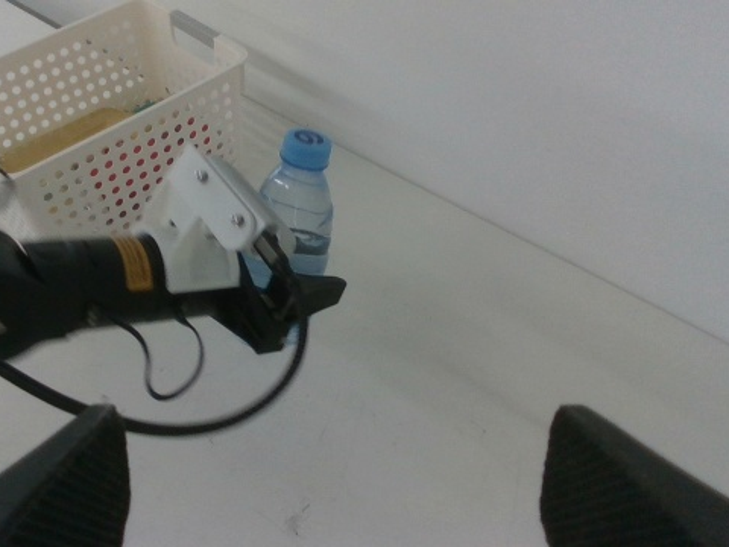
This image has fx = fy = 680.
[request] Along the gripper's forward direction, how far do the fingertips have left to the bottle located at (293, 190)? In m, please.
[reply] 0.338 m
